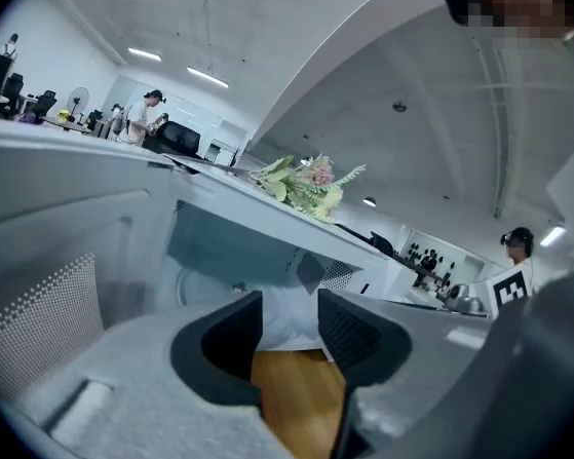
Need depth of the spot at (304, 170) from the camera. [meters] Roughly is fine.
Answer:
0.27 m
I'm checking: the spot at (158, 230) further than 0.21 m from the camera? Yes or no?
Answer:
no
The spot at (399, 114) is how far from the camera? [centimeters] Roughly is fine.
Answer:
192 cm
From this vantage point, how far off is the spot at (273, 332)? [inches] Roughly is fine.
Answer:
10 in
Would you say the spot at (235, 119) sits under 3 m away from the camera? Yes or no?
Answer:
no
